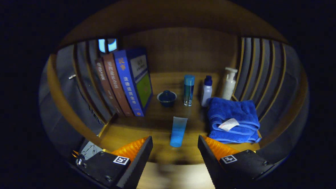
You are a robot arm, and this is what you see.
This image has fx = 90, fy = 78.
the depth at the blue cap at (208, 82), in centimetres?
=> 33.0
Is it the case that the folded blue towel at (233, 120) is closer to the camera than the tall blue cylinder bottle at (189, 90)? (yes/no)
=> yes
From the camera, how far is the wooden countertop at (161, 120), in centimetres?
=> 33.6
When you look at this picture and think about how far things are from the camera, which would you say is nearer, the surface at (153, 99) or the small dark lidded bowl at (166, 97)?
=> small dark lidded bowl at (166, 97)
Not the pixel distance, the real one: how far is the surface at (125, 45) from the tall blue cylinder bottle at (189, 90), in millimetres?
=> 361
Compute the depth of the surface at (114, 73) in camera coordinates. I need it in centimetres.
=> 24.1
